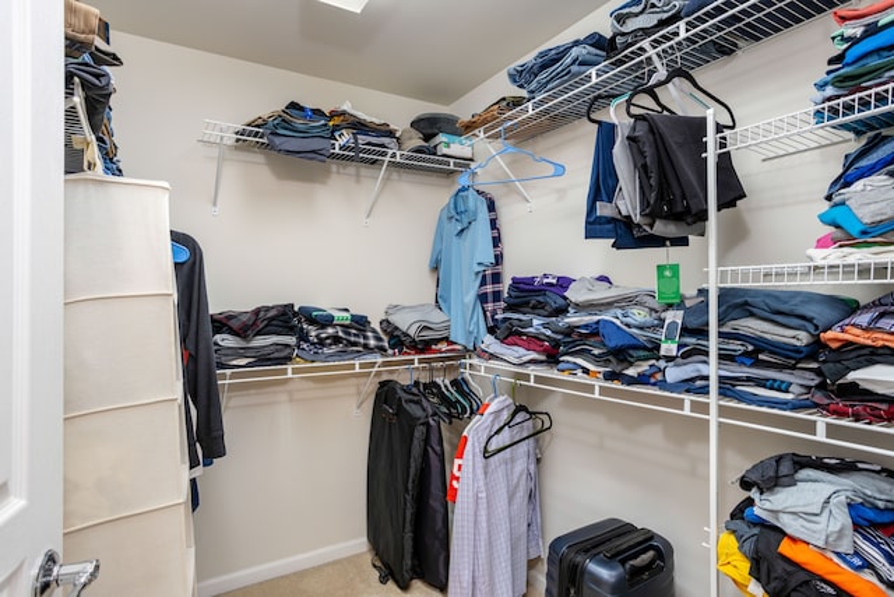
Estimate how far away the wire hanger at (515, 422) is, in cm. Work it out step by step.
Opposite edges: (482, 451), (552, 419)
Physical span ≈ 34.3 cm
Apparent span = √((552 - 482)² + (451 - 419)²) = 77 px
Focal length ≈ 480 px
Depth = focal length · physical span / apparent span = 480 · 34.3 / 77 = 213.8 cm
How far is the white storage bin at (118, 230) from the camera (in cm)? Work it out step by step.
Opposite edges: (116, 177), (116, 296)
Physical span ≈ 29.4 cm
Apparent span = 296 - 177 = 119 px
Depth = focal length · physical span / apparent span = 480 · 29.4 / 119 = 118.6 cm
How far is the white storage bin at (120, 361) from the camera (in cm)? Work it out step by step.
Opposite edges: (119, 296), (119, 405)
Physical span ≈ 26.4 cm
Apparent span = 405 - 296 = 109 px
Depth = focal length · physical span / apparent span = 480 · 26.4 / 109 = 116.3 cm
